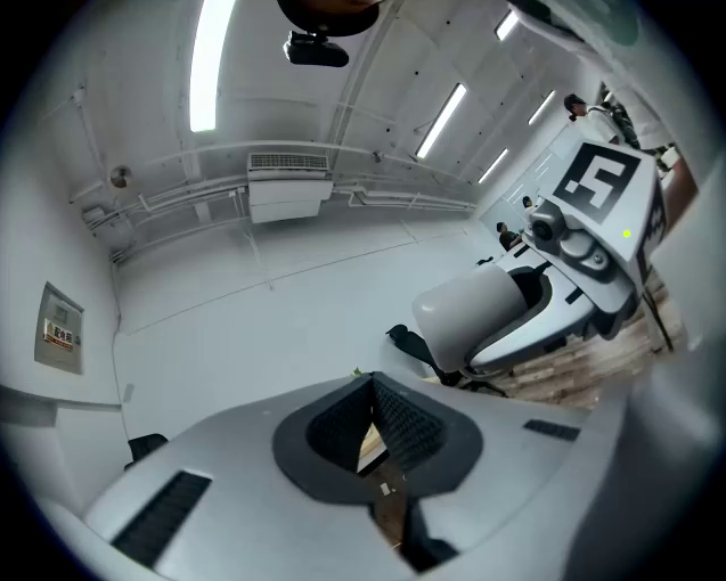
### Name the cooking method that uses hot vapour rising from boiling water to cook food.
Steaming.

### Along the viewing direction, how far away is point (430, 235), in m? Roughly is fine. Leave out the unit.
3.2

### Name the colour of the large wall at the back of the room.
The back wall is white.

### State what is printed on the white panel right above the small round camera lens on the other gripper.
A black-and-white square marker.

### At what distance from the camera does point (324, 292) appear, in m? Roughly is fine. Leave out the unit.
1.8

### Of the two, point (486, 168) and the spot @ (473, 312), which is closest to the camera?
spot @ (473, 312)

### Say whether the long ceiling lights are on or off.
The long ceiling lights are on.

